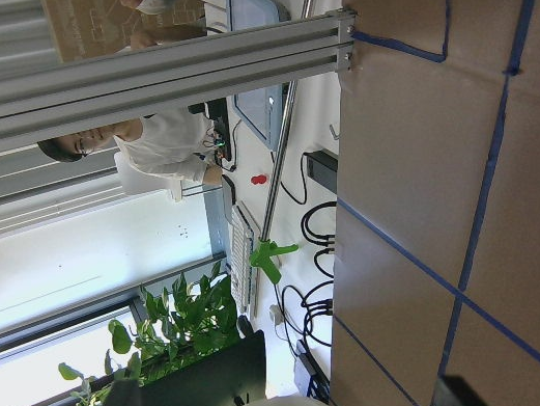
Camera-wise, pixel <345, 358> or pixel <369, 221>, which is closer?

pixel <369, 221>

I'm checking: pixel <487, 104> further than 0.2m from the camera?

yes

What is the distance between the camera and pixel <311, 314>? Answer in metres.

Maybe 1.024m.

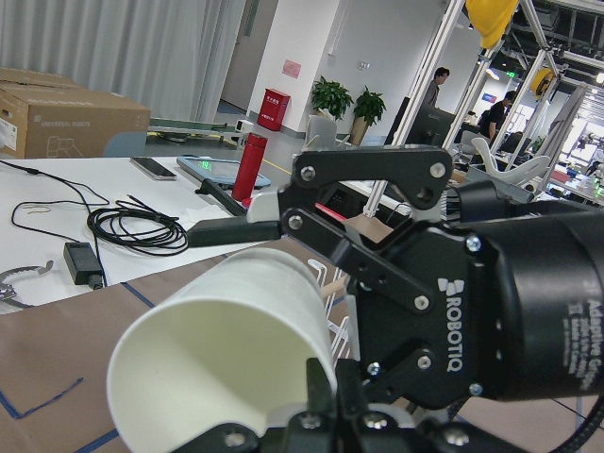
Camera-wise, pixel <40, 383> or pixel <8, 107>, which is closer?

pixel <40, 383>

I'm checking: pixel <217, 390> further than 0.1m from the camera?

yes

What is the distance between the camera and pixel <228, 327>? Answer in metres.

Maybe 0.202m.

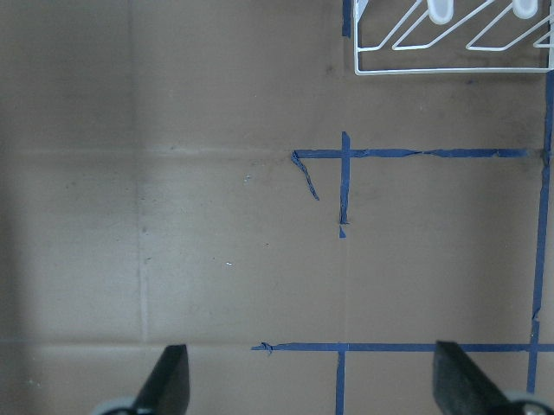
I'm checking: pixel <226, 341> further than 0.3m from the camera?

yes

What is the distance between the camera and pixel <211, 194>? Answer in metres.

Maybe 0.489m.

